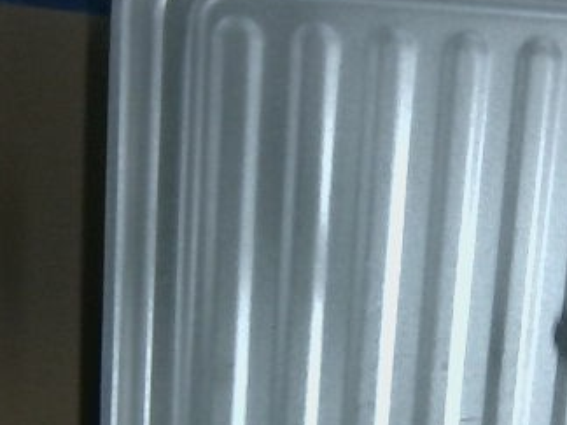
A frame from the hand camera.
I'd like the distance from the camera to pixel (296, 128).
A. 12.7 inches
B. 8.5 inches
B
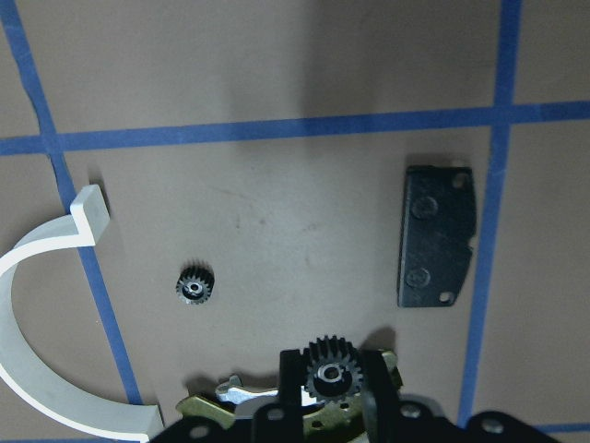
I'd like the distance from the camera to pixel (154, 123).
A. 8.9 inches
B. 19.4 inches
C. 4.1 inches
A
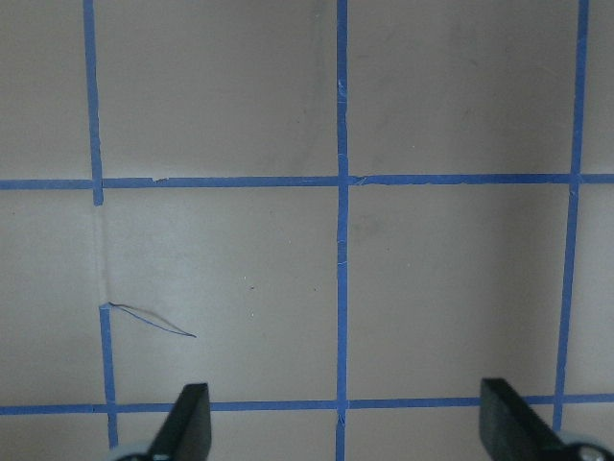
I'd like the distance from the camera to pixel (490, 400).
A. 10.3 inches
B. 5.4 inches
B
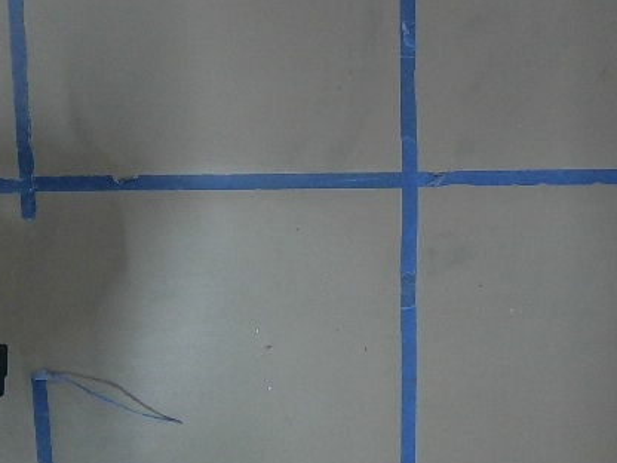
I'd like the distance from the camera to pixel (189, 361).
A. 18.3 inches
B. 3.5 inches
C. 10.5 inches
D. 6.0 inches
A
